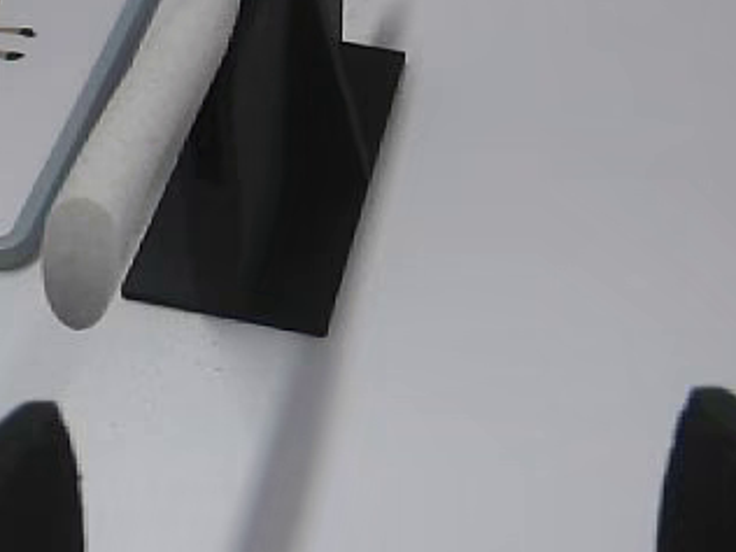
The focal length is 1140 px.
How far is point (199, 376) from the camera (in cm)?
40.2
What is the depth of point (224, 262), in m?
0.393
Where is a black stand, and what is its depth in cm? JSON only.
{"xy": [259, 140], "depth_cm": 38.1}
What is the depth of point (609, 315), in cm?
42.9
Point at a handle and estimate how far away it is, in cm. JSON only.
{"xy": [143, 140], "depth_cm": 26.8}
